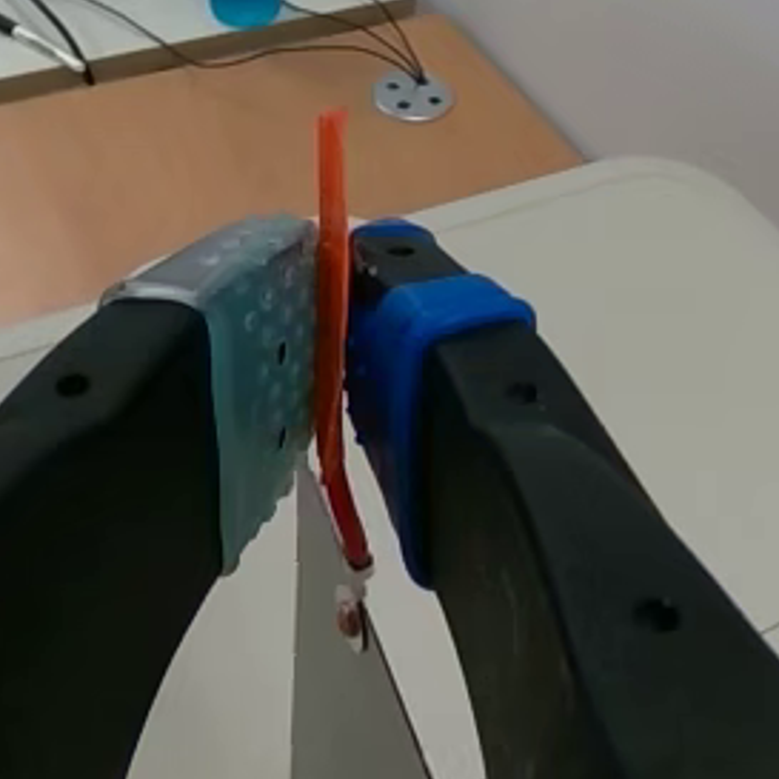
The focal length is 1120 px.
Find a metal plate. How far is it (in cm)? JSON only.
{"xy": [418, 101], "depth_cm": 101.6}
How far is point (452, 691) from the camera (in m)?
0.413
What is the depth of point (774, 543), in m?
0.472
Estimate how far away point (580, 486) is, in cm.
7.6
